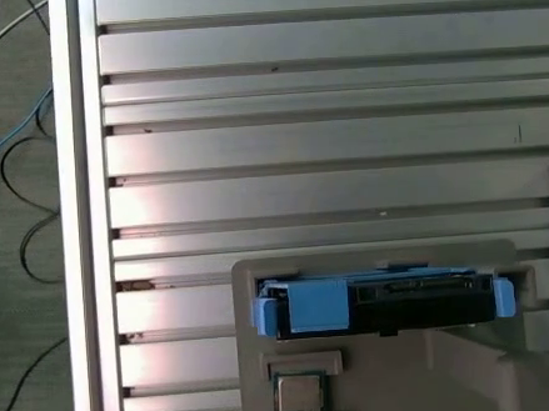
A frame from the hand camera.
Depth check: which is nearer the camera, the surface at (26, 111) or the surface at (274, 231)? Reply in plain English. For the surface at (26, 111) versus the surface at (274, 231), closer to the camera is the surface at (274, 231).
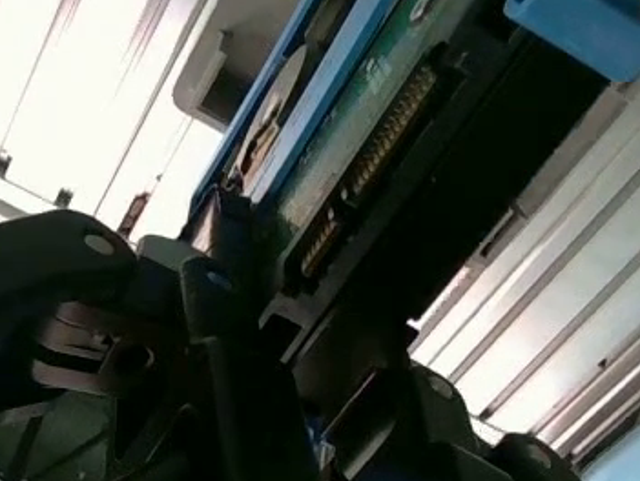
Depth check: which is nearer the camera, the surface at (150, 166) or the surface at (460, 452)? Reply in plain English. For the surface at (150, 166) versus the surface at (460, 452), closer to the camera is the surface at (460, 452).
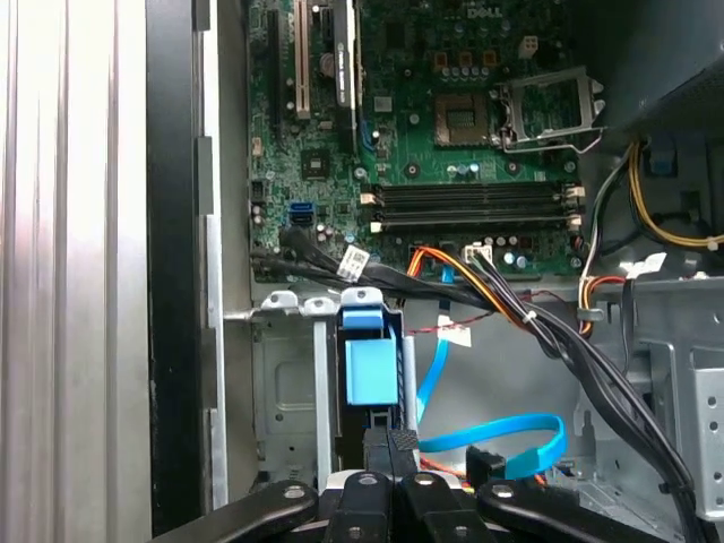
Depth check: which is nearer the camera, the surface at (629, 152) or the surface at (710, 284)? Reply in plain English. For the surface at (629, 152) versus the surface at (710, 284), closer to the camera is the surface at (710, 284).
